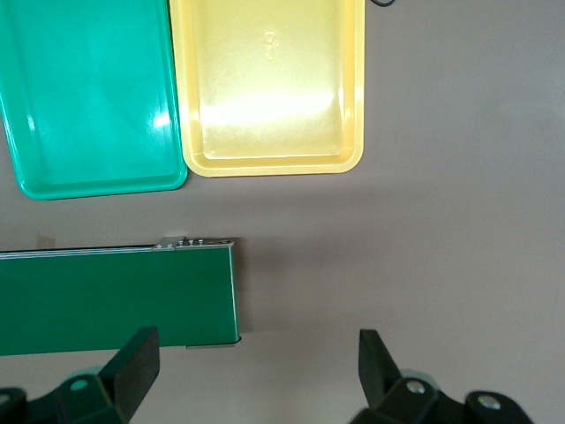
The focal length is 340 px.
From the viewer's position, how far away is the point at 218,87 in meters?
0.506

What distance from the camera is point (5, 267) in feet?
1.565

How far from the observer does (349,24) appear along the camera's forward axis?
1.578ft

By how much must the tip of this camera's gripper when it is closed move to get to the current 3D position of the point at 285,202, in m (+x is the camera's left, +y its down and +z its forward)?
(-0.012, -0.077, 0.381)

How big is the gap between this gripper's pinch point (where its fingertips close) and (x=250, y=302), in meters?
0.424

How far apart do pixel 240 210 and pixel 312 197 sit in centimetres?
11.6

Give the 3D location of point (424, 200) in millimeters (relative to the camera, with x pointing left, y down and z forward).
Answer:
(-225, -20, 550)

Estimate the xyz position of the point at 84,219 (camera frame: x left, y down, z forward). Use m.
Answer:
(0.319, 0.010, 0.540)

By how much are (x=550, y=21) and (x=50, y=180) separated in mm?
792

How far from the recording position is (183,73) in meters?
0.475

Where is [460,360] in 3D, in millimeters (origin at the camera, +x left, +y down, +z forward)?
(-315, 265, 608)

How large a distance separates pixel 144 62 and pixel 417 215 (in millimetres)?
480

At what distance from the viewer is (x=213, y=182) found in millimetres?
535

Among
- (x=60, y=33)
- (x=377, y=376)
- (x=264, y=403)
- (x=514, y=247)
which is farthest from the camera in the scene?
(x=264, y=403)

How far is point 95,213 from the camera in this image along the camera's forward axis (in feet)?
1.767

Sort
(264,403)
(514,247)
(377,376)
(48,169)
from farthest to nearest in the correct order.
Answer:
(264,403), (514,247), (48,169), (377,376)

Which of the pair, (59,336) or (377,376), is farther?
(59,336)

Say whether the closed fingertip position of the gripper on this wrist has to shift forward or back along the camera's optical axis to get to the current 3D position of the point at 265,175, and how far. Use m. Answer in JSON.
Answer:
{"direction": "forward", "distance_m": 0.347}

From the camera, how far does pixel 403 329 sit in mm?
593

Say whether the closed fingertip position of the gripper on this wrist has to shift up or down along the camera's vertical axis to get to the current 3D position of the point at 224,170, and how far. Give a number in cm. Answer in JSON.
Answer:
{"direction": "up", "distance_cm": 12.4}

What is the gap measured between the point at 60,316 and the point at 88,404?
0.490m

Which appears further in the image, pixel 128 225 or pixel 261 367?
pixel 261 367

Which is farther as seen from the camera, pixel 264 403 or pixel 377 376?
pixel 264 403

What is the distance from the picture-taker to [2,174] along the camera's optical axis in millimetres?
522

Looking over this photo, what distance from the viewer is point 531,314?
59.4cm

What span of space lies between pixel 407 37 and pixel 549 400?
692 mm

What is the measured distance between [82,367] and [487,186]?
0.751m
